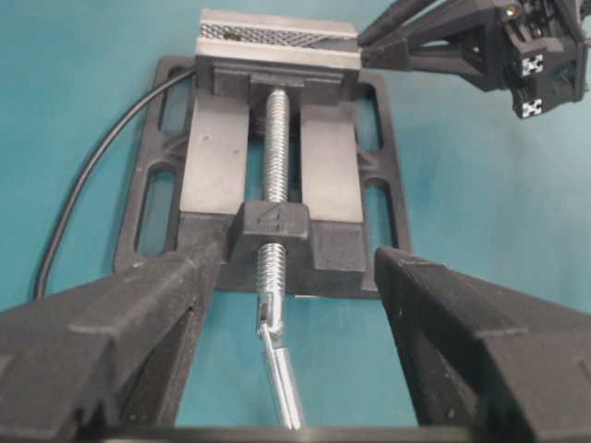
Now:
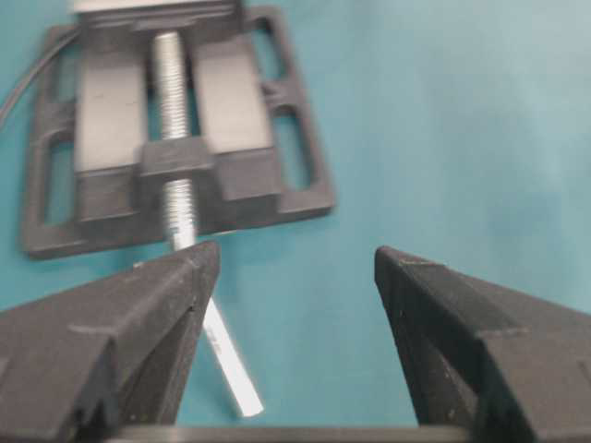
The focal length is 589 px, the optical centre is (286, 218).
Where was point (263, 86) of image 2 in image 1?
[359, 156]
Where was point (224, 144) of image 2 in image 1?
[318, 211]
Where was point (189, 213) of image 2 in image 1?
[280, 277]
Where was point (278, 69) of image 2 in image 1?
[374, 141]
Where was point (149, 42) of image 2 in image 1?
[261, 95]
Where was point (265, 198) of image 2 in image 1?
[349, 273]
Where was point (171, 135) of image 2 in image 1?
[274, 195]
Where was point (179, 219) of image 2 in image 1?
[271, 282]
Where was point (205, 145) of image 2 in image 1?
[303, 213]
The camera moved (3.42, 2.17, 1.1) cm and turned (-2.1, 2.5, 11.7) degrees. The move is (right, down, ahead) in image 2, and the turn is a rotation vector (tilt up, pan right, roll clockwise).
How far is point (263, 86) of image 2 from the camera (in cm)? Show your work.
In image 1: (359, 156)
Lens distortion: small
Without the rotation = (359, 156) rotated by (2.1, -2.5, -11.7) degrees = (317, 124)
Parallax in x = 317 − 263 = 54 px
Pixels from centre = 317 − 286 = 31 px
Depth = (focal length × move right − pixels from centre × move ahead) ÷ parallax = (589 × 3.42 − 31 × 1.1) ÷ 54 = (2014.38 − 34.1) ÷ 54 = 1980.28 ÷ 54 = 36.7 cm
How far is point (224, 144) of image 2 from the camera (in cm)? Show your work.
In image 1: (318, 211)
Lens distortion: small
Without the rotation = (318, 211) rotated by (2.1, -2.5, -11.7) degrees = (288, 186)
Parallax in x = 288 − 224 = 64 px
Pixels from centre = 288 − 286 = 2 px
Depth = (focal length × move right − pixels from centre × move ahead) ÷ parallax = (589 × 3.42 − 2 × 1.1) ÷ 64 = (2014.38 − 2.2) ÷ 64 = 2012.18 ÷ 64 = 31.4 cm
